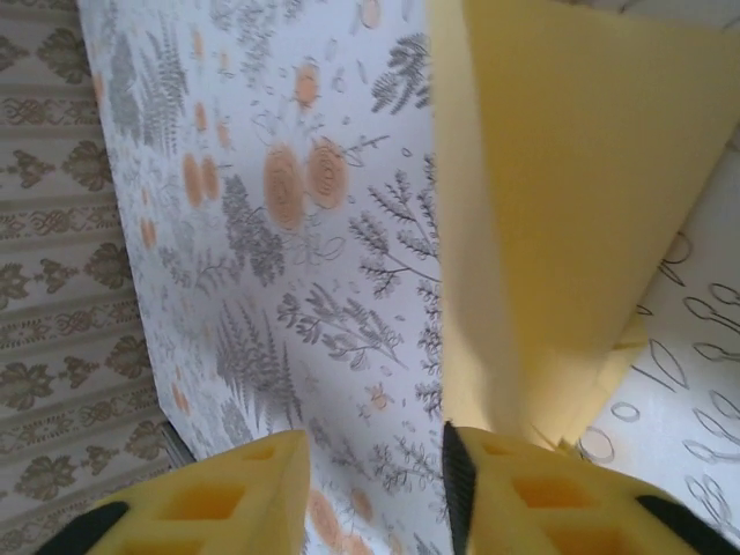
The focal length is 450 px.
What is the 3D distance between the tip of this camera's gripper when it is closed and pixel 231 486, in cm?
3.3

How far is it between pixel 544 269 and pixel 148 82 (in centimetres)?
39.0

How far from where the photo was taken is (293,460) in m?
0.078

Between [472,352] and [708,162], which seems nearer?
[708,162]

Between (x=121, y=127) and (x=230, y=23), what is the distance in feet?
1.124

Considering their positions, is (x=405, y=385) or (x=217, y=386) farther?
(x=217, y=386)

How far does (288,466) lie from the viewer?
0.074 metres

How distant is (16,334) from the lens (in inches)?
23.43

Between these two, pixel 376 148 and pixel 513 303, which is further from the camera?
pixel 376 148

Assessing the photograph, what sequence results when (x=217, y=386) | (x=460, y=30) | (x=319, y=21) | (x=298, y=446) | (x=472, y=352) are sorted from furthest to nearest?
(x=217, y=386) > (x=319, y=21) > (x=472, y=352) > (x=460, y=30) > (x=298, y=446)

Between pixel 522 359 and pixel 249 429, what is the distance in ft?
0.916

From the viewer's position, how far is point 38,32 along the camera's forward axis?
572mm

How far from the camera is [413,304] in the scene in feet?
0.536

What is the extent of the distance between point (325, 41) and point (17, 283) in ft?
2.044

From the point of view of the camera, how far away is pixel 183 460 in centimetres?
62.9

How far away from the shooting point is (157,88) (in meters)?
0.362

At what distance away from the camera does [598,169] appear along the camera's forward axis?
0.331ft

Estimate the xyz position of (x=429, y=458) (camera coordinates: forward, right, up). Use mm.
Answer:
(174, 22, -70)

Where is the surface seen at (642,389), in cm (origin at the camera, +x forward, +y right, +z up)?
(10.4, 6.2, -2.6)

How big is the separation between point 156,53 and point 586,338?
14.73 inches

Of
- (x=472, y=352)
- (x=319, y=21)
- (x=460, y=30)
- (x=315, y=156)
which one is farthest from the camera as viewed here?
(x=315, y=156)

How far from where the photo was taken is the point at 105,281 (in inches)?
25.78

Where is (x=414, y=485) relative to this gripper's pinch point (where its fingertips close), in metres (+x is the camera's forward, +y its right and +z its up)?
(0.093, 0.016, -0.050)

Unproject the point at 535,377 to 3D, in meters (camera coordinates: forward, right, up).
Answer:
(0.124, 0.045, -0.028)

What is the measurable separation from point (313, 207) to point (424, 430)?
0.351ft

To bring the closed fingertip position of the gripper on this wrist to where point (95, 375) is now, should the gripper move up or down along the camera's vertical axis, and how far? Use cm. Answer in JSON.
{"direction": "down", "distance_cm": 10.9}

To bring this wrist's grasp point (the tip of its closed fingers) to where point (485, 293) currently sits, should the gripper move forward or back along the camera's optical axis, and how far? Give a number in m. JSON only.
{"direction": "forward", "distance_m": 0.041}
